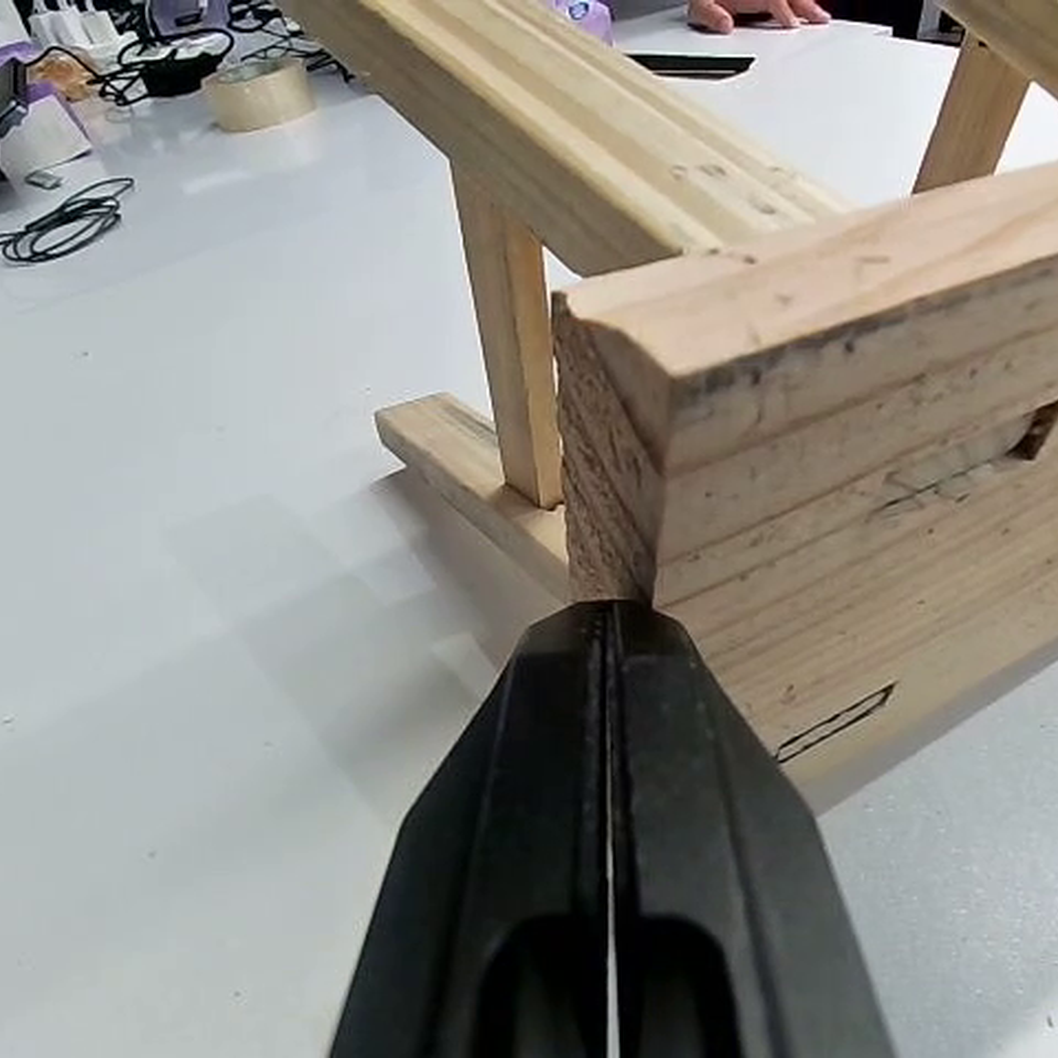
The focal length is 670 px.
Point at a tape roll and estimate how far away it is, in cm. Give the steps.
Position in the image: (263, 93)
Opposite edges: (209, 107), (307, 80)
Span in pixels = sqrt((307 - 209)^2 + (107 - 80)^2) = 102 px
True span: about 11.2 cm
Depth = focal length * true span / span in pixels = 670 * 11.2 / 102 = 73.6 cm
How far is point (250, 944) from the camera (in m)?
0.183
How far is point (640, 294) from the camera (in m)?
0.075
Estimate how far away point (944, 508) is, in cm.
10.8
